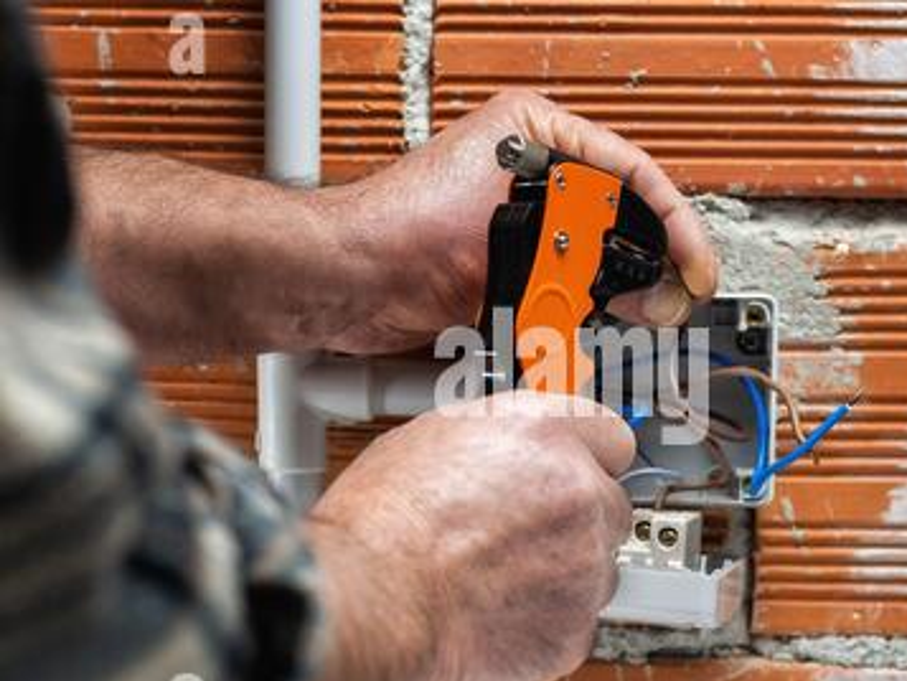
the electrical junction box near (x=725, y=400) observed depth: 84.2 centimeters
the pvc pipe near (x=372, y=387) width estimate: 2.6 centimeters
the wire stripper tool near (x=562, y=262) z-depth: 75.3 centimeters
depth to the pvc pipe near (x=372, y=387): 85.0 centimeters
